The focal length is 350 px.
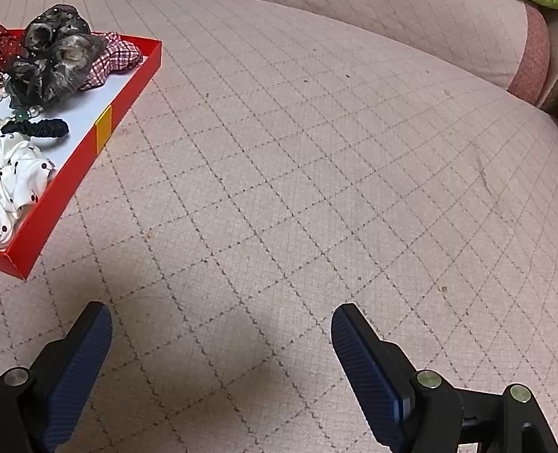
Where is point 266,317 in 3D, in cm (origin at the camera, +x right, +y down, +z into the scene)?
(-0.6, 5.2, 19.5)

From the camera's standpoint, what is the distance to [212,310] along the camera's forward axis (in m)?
0.189

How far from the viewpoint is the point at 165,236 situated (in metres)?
0.209

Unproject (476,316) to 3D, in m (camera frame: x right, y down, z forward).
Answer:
(0.155, 0.069, 0.233)

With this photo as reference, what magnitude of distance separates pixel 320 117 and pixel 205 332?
0.232m

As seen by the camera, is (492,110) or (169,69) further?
(492,110)

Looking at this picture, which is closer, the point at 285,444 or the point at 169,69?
the point at 285,444

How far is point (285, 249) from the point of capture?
22.7 cm

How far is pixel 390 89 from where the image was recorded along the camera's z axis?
1.298 feet

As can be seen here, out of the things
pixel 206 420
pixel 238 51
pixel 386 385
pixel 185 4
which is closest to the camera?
pixel 386 385

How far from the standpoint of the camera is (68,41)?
0.217 metres

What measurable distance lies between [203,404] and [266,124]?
0.231 metres

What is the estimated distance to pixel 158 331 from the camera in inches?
6.82

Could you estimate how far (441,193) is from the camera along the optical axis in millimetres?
305

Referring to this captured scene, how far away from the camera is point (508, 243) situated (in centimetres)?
28.9

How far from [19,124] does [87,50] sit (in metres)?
0.086

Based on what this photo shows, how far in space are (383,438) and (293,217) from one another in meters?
0.184

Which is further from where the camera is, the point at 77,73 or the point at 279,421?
the point at 77,73

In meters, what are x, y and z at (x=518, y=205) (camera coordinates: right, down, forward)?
(0.277, -0.021, 0.330)

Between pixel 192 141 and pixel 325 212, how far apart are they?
118 mm

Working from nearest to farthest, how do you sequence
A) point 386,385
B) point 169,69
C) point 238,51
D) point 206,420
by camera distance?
point 386,385, point 206,420, point 169,69, point 238,51

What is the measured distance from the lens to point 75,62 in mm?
217

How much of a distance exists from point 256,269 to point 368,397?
0.137 meters
